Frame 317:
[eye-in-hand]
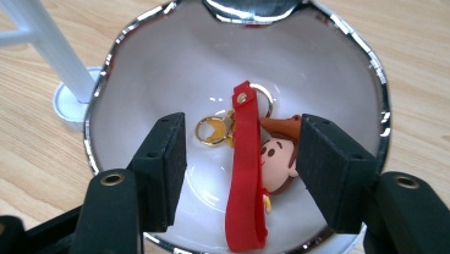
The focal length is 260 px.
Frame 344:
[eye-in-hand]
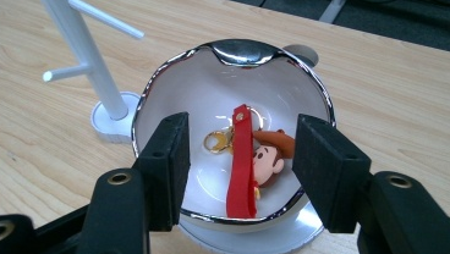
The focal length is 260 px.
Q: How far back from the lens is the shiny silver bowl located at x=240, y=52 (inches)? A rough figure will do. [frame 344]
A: 7 inches.
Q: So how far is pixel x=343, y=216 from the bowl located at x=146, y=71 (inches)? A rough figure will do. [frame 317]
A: 5 inches.
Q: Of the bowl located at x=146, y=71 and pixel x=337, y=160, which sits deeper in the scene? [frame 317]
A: The bowl located at x=146, y=71.
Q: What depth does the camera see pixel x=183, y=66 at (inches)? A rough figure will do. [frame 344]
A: 8 inches.
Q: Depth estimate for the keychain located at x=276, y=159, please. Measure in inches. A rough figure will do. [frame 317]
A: 6 inches.
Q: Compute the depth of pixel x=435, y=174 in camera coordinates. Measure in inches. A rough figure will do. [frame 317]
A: 7 inches.
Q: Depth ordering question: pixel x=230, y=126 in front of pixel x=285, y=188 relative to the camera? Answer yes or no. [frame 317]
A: No.
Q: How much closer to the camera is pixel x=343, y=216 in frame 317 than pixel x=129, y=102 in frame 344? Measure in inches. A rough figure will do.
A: 8 inches.
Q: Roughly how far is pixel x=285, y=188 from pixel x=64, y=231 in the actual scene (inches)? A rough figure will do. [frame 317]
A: 4 inches.
